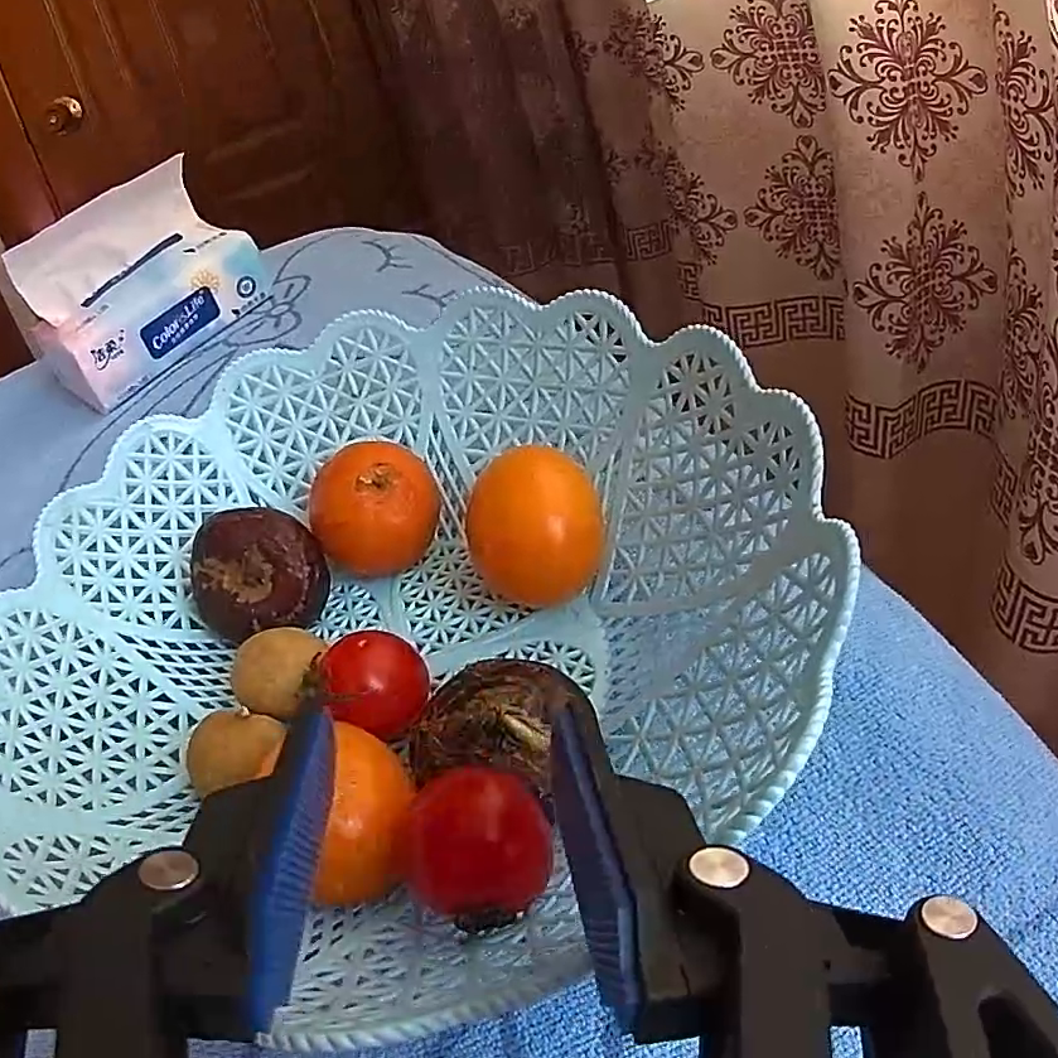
How wide is the orange fruit at 531,508, so I know how far to open the claw? I need it in mm. Leave out the unit.
36

Say how far the red tomato at 370,680 is from the pale blue lattice basket at 706,634. I need it in mm. Leave out the unit.
78

